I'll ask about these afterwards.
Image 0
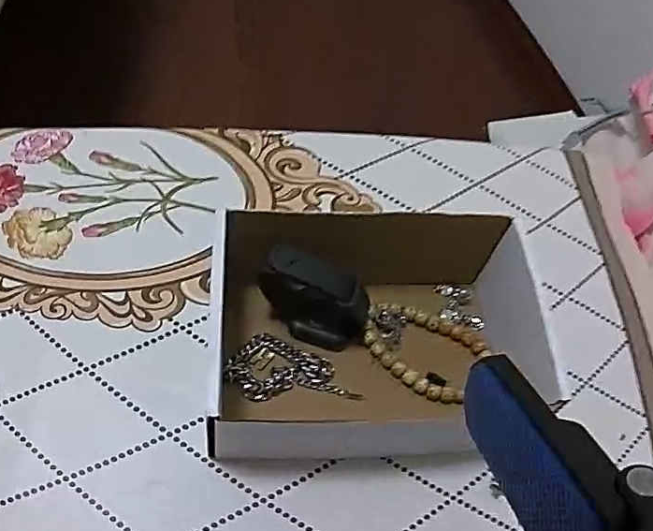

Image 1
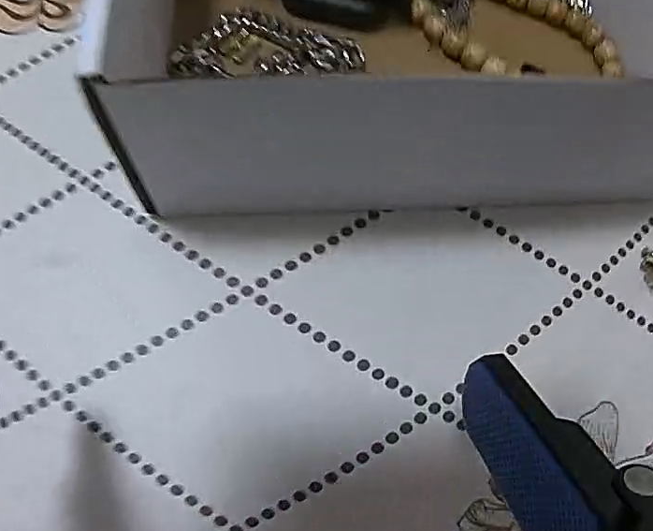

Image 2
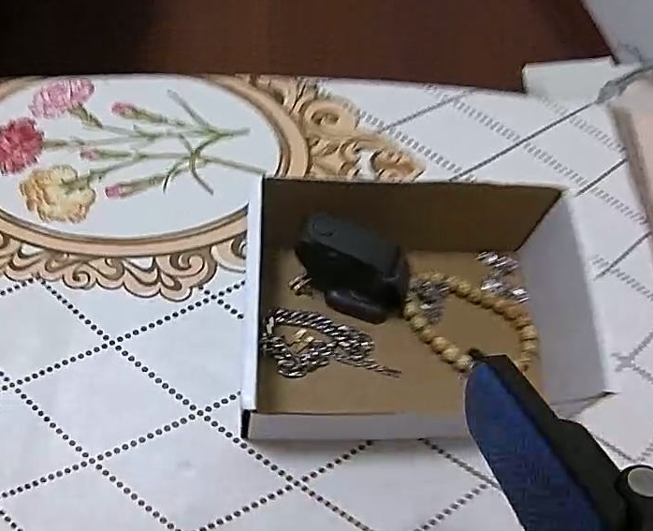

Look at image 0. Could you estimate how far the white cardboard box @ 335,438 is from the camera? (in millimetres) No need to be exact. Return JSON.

{"value_mm": 271}

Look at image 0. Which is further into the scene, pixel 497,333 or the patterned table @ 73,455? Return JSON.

{"value": "pixel 497,333"}

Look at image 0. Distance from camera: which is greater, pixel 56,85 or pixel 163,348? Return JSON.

{"value": "pixel 56,85"}

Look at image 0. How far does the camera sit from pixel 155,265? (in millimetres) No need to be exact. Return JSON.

{"value_mm": 359}

